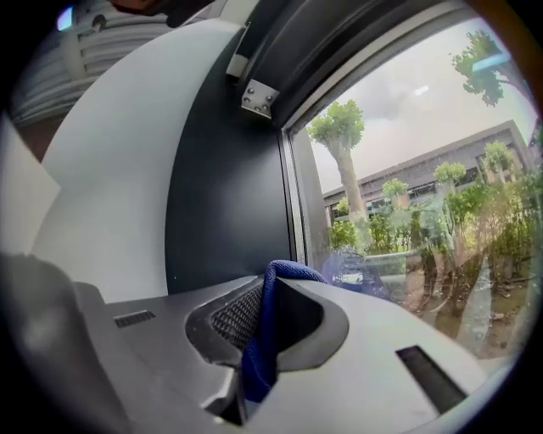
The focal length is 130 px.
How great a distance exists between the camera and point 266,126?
0.147 meters

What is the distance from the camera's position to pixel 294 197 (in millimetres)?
141

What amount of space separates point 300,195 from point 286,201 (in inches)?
0.87

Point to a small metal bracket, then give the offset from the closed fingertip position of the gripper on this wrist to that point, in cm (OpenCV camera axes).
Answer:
(257, 97), offset (-1.4, -20.6, 2.3)

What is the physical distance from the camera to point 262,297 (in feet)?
0.314

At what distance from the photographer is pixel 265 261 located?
0.113 metres

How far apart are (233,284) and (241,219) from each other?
0.053 meters

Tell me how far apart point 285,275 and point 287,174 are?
0.354 ft

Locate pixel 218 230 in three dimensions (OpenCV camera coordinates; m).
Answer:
(-0.045, 0.012, 0.100)

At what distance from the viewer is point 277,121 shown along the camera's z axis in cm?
14.9

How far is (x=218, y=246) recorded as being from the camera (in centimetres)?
9.7

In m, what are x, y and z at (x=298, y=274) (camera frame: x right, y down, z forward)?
(0.020, 0.047, 0.097)

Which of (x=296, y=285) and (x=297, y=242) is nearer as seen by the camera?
(x=296, y=285)

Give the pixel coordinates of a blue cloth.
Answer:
[265, 340]

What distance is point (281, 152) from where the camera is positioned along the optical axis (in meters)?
0.148

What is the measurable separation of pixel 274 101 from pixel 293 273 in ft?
0.677

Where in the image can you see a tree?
(342, 136)

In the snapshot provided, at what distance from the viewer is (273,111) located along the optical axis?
0.475 ft

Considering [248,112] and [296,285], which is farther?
[248,112]

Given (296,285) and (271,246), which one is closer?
(296,285)

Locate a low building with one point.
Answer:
(417, 176)
